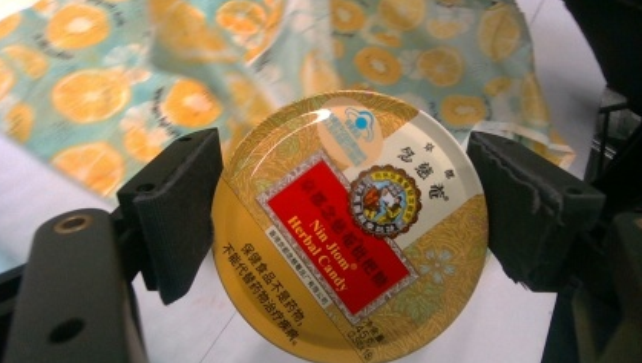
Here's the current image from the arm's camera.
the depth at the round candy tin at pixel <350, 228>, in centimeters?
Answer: 7.5 centimeters
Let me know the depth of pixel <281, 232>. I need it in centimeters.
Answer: 7.6 centimeters
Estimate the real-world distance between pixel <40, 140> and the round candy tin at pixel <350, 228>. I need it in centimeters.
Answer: 25.9 centimeters
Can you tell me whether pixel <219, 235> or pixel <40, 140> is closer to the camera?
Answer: pixel <219, 235>
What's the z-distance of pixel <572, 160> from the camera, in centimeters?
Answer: 30.0 centimeters
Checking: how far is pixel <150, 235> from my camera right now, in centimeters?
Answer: 6.4 centimeters
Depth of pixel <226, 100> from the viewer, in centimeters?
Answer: 27.9 centimeters
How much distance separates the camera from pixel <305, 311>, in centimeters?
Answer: 7.6 centimeters
